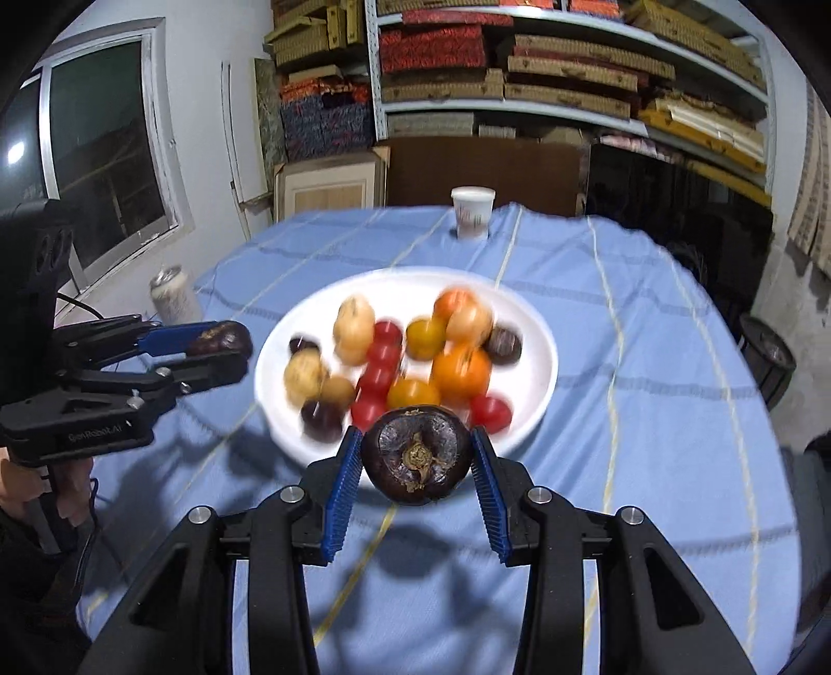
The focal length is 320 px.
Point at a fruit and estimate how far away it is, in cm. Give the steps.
Pixel: (416, 453)
Edges: (366, 471), (470, 436)
Span in pixels = sqrt((470 - 366)**2 + (471 - 436)**2) = 110 px
True span ~ 4.0 cm
Distance = focal length * true span / span in pixels = 320 * 4.0 / 110 = 11.6 cm
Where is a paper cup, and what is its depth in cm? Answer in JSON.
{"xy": [471, 202], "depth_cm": 47.1}
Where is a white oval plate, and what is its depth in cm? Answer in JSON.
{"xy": [405, 294], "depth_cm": 35.7}
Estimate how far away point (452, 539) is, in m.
0.175
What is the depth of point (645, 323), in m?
0.318
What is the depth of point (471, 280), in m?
0.341
